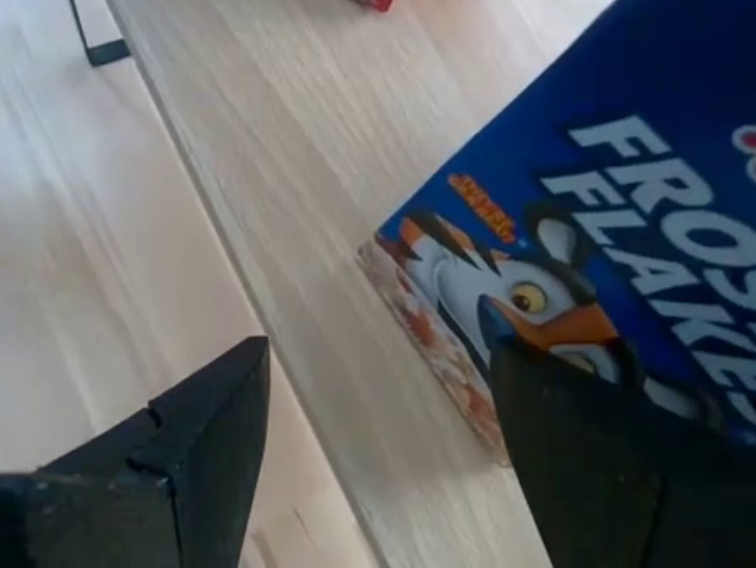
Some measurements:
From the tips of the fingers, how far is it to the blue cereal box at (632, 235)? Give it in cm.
It measures 5.2 cm.
